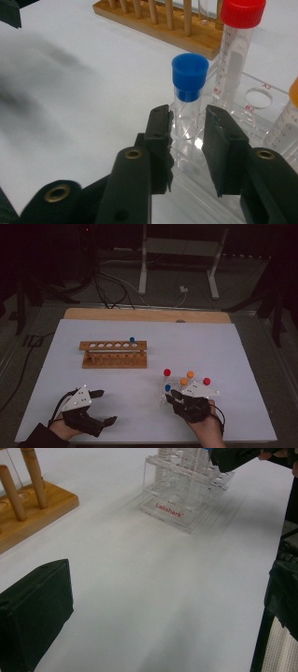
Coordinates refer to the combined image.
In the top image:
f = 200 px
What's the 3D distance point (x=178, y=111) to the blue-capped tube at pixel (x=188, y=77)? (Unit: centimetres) Approx. 2.0 centimetres.
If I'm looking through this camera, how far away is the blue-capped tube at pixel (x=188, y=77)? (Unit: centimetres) Approx. 7.1 centimetres.
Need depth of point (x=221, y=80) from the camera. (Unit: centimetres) Approx. 13.2 centimetres.
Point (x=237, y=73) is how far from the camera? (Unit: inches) Approx. 4.9 inches.
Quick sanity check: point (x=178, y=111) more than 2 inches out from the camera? Yes.
